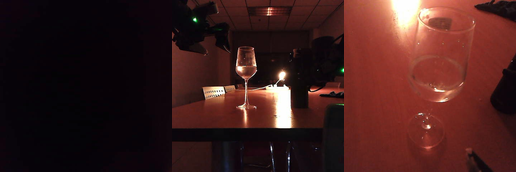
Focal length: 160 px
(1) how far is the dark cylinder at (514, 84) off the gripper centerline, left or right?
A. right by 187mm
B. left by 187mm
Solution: A. right by 187mm
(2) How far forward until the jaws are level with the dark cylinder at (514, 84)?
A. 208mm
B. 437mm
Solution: A. 208mm
